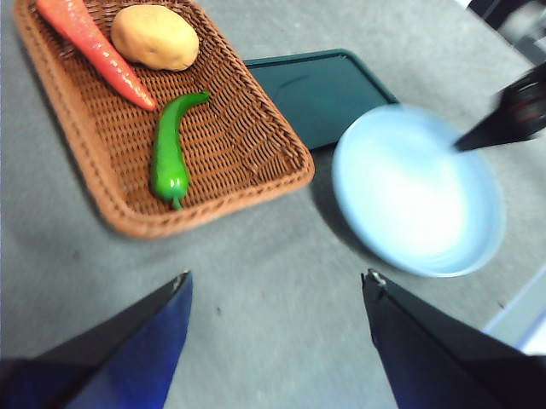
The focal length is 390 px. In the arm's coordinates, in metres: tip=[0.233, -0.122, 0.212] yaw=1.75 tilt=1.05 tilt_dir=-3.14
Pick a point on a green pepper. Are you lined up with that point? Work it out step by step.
Green pepper: at (169, 170)
Where the gripper would land if lowered vertically: (198, 405)
Gap right in the picture ≈ -0.054 m
Gap up in the picture ≈ 0.171 m
Picture right, in the arm's axes = (cos(yaw), sin(yaw)) = (cos(1.75), sin(1.75)) = (-0.178, 0.984)
Picture up, in the arm's axes = (-sin(yaw), cos(yaw)) = (-0.984, -0.178)
Move = gap right × picture right + gap up × picture up = -0.054 × (-0.178, 0.984) + 0.171 × (-0.984, -0.178) = (-0.159, -0.084) m
Target = tip + move = (0.233, -0.122) + (-0.159, -0.084) = (0.074, -0.206) m
Length of the move = √((-0.159)² + (-0.084)²) = 0.180 m
Lined up (within 0.02 m)? 0.180 ≥ 0.02, so no
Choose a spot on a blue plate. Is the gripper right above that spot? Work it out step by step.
Blue plate: at (420, 200)
Where the gripper would land if lowered vertically: (198, 405)
Gap right in the picture ≈ 0.224 m
Gap up in the picture ≈ 0.222 m
Picture right, in the arm's axes = (cos(yaw), sin(yaw)) = (cos(1.75), sin(1.75)) = (-0.178, 0.984)
Picture up, in the arm's axes = (-sin(yaw), cos(yaw)) = (-0.984, -0.178)
Move = gap right × picture right + gap up × picture up = 0.224 × (-0.178, 0.984) + 0.222 × (-0.984, -0.178) = (-0.258, 0.181) m
Target = tip + move = (0.233, -0.122) + (-0.258, 0.181) = (-0.025, 0.059) m
Length of the move = √((-0.258)² + 0.181²) = 0.315 m
Lined up (within 0.02 m)? 0.315 ≥ 0.02, so no
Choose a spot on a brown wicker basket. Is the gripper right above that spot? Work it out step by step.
Brown wicker basket: at (247, 158)
Where the gripper would land if lowered vertically: (198, 405)
Gap right in the picture ≈ 0.019 m
Gap up in the picture ≈ 0.231 m
Picture right, in the arm's axes = (cos(yaw), sin(yaw)) = (cos(1.75), sin(1.75)) = (-0.178, 0.984)
Picture up, in the arm's axes = (-sin(yaw), cos(yaw)) = (-0.984, -0.178)
Move = gap right × picture right + gap up × picture up = 0.019 × (-0.178, 0.984) + 0.231 × (-0.984, -0.178) = (-0.231, -0.022) m
Target = tip + move = (0.233, -0.122) + (-0.231, -0.022) = (0.002, -0.144) m
Length of the move = √((-0.231)² + (-0.022)²) = 0.232 m
Lined up (within 0.02 m)? 0.232 ≥ 0.02, so no
